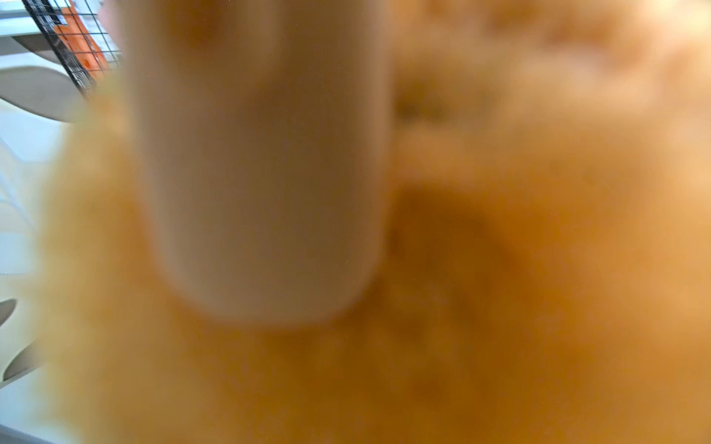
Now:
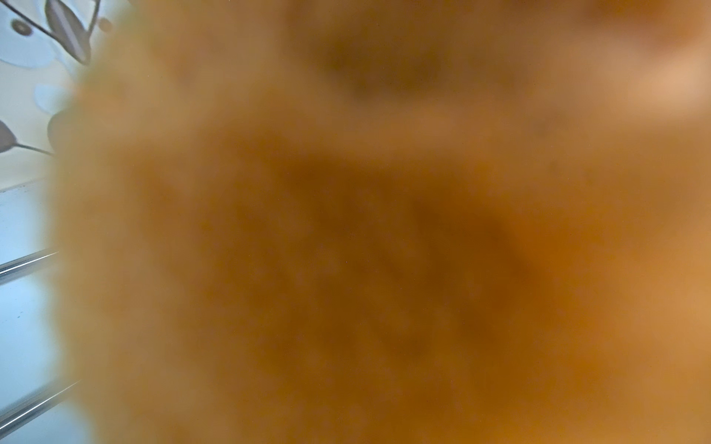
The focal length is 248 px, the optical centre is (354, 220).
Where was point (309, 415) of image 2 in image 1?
moved
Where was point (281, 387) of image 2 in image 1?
moved
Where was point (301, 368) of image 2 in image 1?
moved
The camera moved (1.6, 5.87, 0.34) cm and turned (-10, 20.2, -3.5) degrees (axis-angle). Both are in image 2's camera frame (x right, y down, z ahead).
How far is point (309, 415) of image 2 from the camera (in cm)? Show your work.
In image 1: it moved, so can't triangulate
Depth by eye ≈ 3.9 cm
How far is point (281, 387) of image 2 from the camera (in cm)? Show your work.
In image 1: it moved, so can't triangulate
Depth by eye ≈ 3.9 cm
